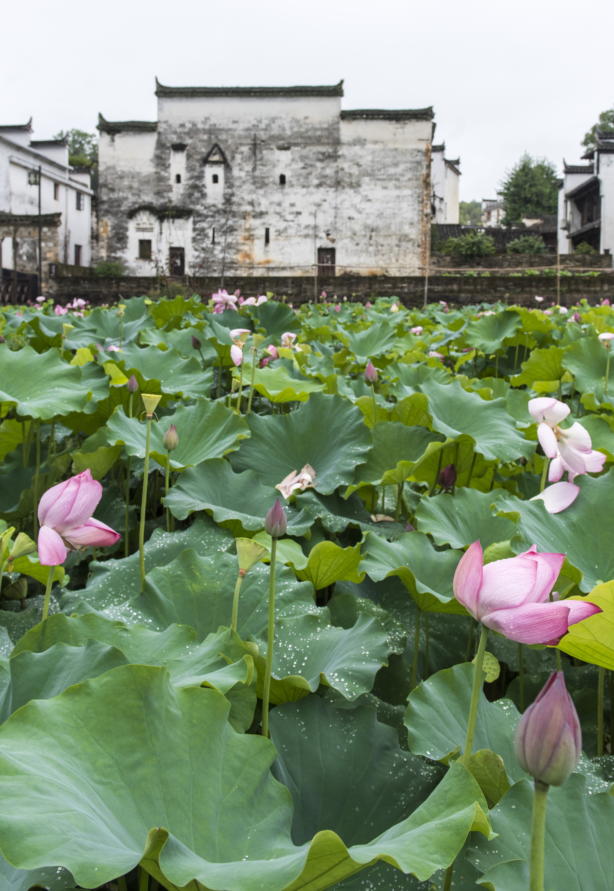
Q: How far does the pink lotus bud @ (550, 734) extend at its longest?
A: 0.12 meters
Q: I'd like to know the width of the pink lotus bud @ (550, 734).
A: 0.07 meters
